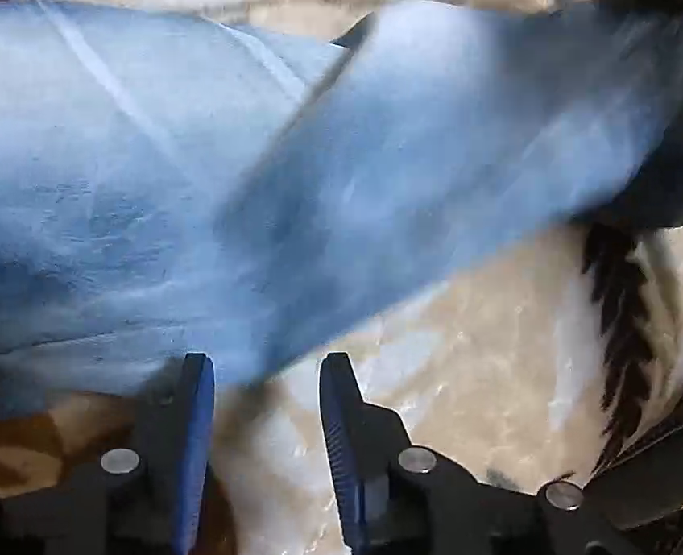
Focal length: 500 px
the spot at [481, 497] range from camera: 3 in
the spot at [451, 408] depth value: 7 in
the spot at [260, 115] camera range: 6 in
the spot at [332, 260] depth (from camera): 6 in
